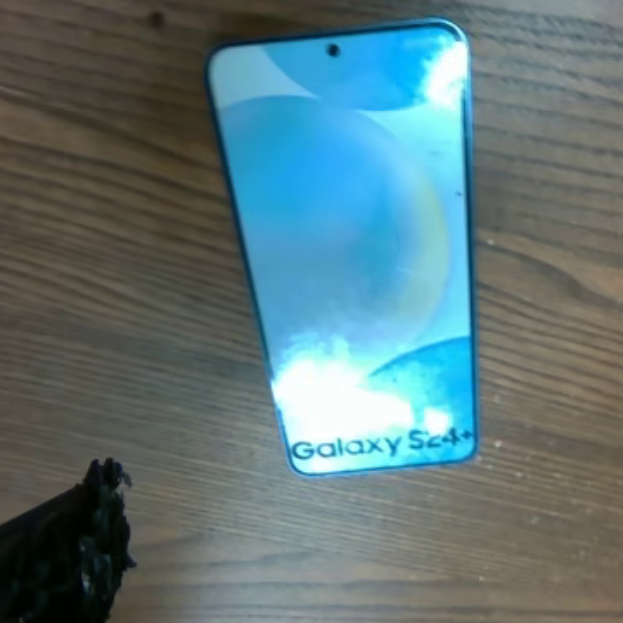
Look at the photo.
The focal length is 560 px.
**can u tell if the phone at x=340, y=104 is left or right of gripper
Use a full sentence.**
With the gripper as reference, the phone at x=340, y=104 sits to the left.

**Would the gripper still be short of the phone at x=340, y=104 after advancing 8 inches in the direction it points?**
no

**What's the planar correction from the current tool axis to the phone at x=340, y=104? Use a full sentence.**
The in-plane displacement from the gripper axis to the phone at x=340, y=104 amounts to 0.6 inches left and 2.2 inches up.

